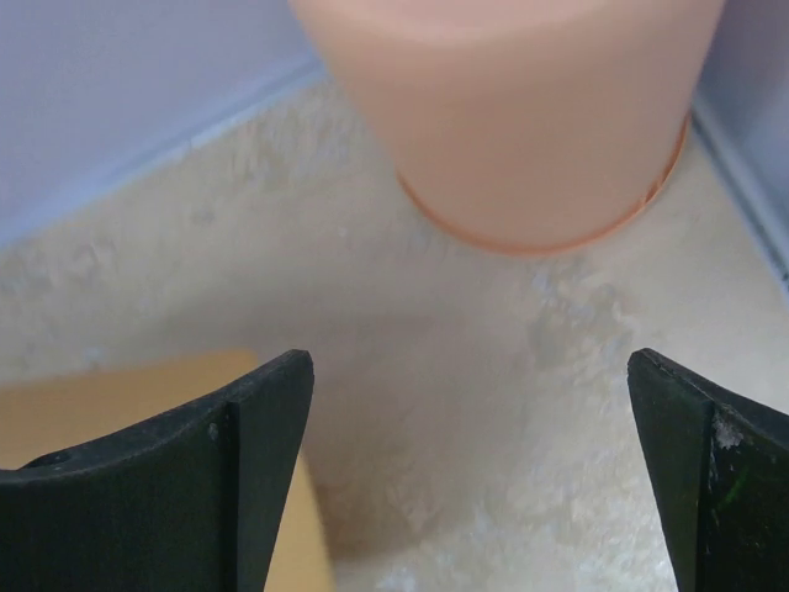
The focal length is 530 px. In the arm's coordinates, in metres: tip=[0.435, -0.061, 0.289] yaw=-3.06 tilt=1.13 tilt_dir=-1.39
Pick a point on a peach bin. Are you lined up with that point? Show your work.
Peach bin: at (522, 111)
Going straight down, the gripper lands at: (541, 399)
Error right in the image ≈ 0.012 m (as if seen from straight overhead; perspective puts the point's pixel left of the landing spot)
Error up in the image ≈ 0.107 m
Image right, in the arm's axes = (cos(yaw), sin(yaw)) = (cos(-3.06), sin(-3.06)) = (-0.997, -0.082)
Image up, in the arm's axes = (-sin(yaw), cos(yaw)) = (0.082, -0.997)
Move = error right · image right + error up · image up = 0.012 · (-0.997, -0.082) + 0.107 · (0.082, -0.997) = (-0.003, -0.108) m
New position = tip + move = (0.435, -0.061) + (-0.003, -0.108) = (0.432, -0.169) m
Length of the move = √((-0.003)² + (-0.108)²) = 0.108 m
Lined up (within 0.02 m)? 0.108 ≥ 0.02, so no
